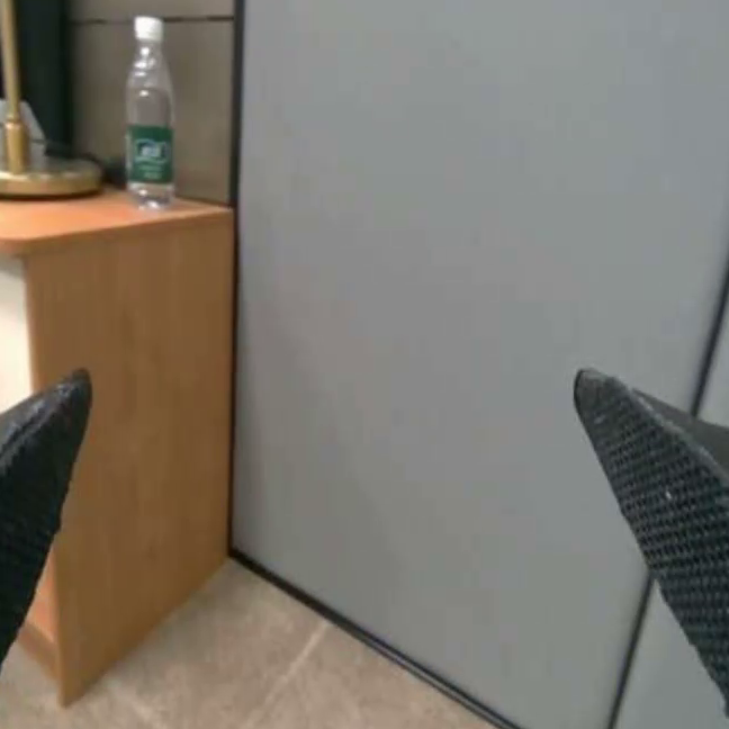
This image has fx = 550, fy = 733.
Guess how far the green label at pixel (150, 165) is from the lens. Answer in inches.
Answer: 27.1 inches.
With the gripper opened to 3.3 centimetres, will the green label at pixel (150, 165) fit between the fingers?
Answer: no
